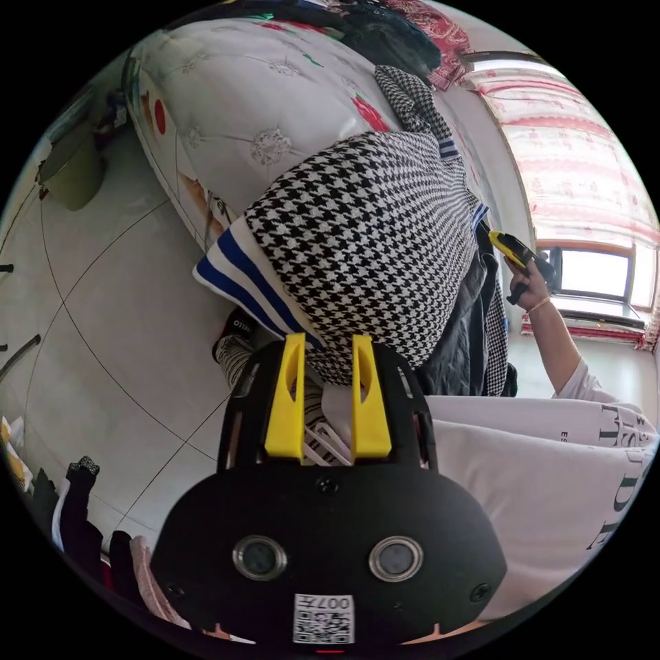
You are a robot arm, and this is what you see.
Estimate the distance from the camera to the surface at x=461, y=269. 27.7 centimeters.
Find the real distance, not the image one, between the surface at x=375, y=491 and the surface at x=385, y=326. 16.9 centimeters.
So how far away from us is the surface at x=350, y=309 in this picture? 18.3 centimeters.
